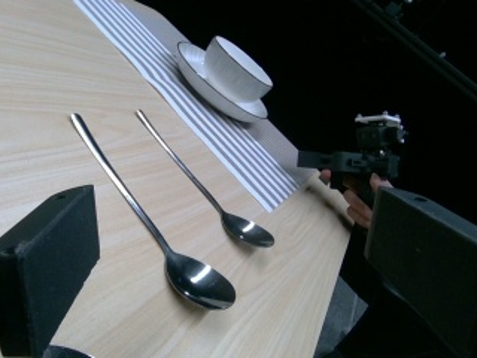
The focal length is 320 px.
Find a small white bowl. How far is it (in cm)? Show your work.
Location: (237, 78)
Edges: (207, 49), (260, 97)
Apparent size = √((260 − 207)² + (97 − 49)²) = 72 px
Real size ≈ 10.8 cm
Depth = focal length × real size ÷ apparent size = 320 × 10.8 ÷ 72 = 48.0 cm
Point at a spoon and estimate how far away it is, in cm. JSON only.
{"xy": [198, 282], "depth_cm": 20.1}
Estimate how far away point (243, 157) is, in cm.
42.3
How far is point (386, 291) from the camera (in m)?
0.466
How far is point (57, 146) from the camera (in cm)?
22.3
